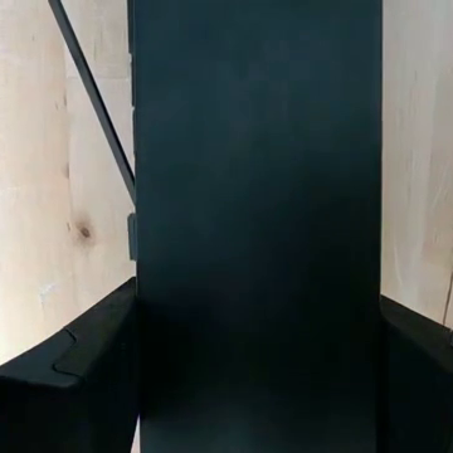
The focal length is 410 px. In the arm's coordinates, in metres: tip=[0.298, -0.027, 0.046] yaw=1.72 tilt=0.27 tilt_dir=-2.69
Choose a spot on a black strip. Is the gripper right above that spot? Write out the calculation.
Black strip: at (98, 102)
Going straight down, the gripper lands at: (249, 301)
Offset right in the image ≈ -0.057 m
Offset up in the image ≈ 0.064 m
Image right, in the arm's axes = (cos(yaw), sin(yaw)) = (cos(1.72), sin(1.72)) = (-0.149, 0.989)
Image up, in the arm's axes = (-sin(yaw), cos(yaw)) = (-0.989, -0.149)
Move = offset right × image right + offset up × image up = -0.057 × (-0.149, 0.989) + 0.064 × (-0.989, -0.149) = (-0.055, -0.066) m
Goal = tip + move = (0.298, -0.027) + (-0.055, -0.066) = (0.243, -0.093) m
Length of the move = √((-0.055)² + (-0.066)²) = 0.086 m
Lined up (within 0.02 m)? 0.086 ≥ 0.02, so no
